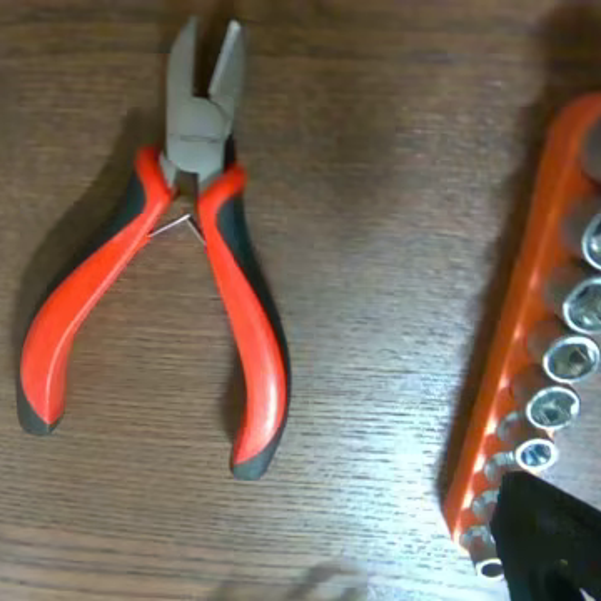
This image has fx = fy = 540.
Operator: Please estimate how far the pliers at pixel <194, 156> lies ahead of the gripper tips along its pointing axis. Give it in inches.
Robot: 1.7
